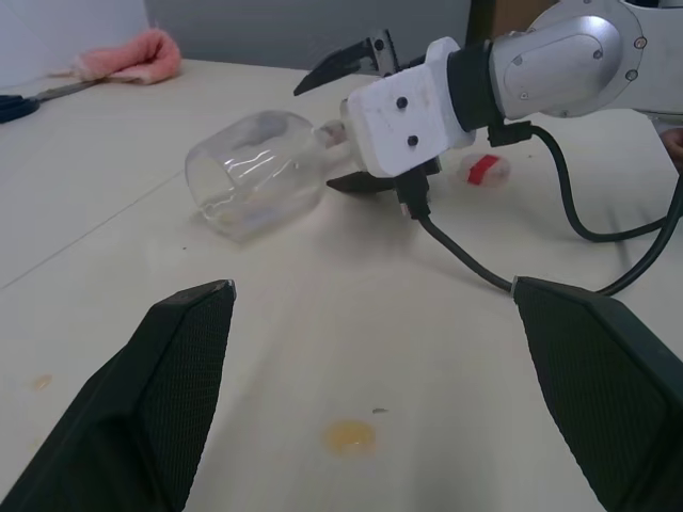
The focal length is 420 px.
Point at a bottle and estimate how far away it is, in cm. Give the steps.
Location: (254, 175)
Endpoints: (247, 117), (294, 216)
Size in the image = sqrt((294 - 247)^2 + (216 - 117)^2) = 110 px
Physical size ≈ 7.2 cm
Depth = focal length * physical size / size in the image = 420 * 7.2 / 110 = 27.5 cm
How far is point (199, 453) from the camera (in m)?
0.076
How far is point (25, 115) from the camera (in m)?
0.503
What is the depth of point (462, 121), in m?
0.231
